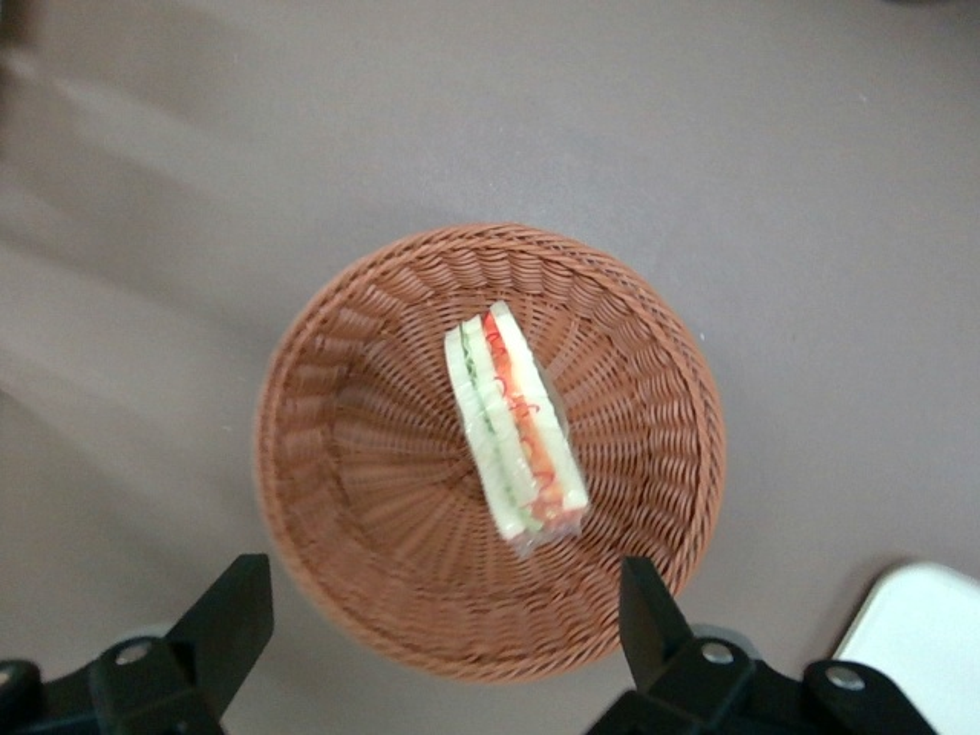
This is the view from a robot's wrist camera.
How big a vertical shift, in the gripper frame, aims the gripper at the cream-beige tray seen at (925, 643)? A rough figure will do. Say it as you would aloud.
eighteen centimetres down

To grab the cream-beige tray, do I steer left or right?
right

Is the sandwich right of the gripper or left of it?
right

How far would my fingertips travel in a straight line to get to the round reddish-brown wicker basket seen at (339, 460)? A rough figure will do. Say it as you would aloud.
twenty-seven centimetres

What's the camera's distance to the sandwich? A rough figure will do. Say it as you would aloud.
thirty-two centimetres

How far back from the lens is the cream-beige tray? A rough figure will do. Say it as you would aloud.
forty-two centimetres

